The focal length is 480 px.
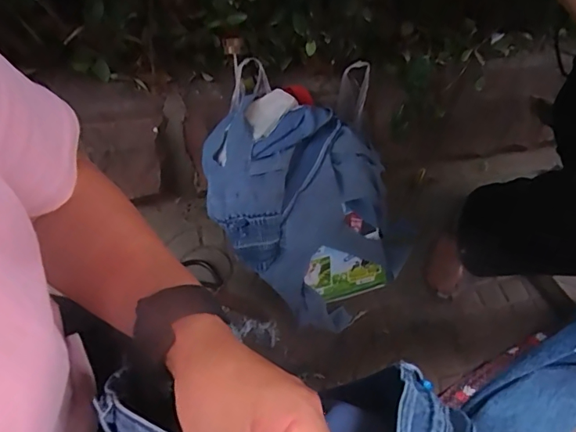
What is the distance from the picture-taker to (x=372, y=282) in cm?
85.5

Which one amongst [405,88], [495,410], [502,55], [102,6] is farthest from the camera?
[502,55]

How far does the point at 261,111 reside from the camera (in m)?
0.81

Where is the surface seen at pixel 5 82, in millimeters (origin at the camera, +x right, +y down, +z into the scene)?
(-161, -76, 282)

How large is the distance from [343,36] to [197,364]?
2.156ft

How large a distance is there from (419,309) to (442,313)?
43 millimetres

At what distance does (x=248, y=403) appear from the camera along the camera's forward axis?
0.834 ft

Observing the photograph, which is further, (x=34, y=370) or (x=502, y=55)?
(x=502, y=55)

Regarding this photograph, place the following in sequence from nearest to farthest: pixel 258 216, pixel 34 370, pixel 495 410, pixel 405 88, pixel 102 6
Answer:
pixel 34 370
pixel 495 410
pixel 102 6
pixel 258 216
pixel 405 88

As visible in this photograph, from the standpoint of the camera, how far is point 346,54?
824mm

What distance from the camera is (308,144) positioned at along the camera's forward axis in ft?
2.63

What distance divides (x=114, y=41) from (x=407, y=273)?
68.4 centimetres

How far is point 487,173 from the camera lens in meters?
1.14

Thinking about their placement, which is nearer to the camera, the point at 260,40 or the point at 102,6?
the point at 102,6

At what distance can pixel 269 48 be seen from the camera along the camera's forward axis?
90.3cm

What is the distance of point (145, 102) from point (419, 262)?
58.5cm

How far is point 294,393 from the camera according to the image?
10.20 inches

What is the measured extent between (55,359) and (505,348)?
30.22 inches

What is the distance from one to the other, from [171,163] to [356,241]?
0.38 metres

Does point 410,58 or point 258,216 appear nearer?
point 258,216

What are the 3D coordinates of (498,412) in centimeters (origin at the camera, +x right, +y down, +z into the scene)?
(20.3, 18.9, 45.5)

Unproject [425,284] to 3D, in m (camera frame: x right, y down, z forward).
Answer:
(0.265, 0.132, 0.913)

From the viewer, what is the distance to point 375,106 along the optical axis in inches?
38.33
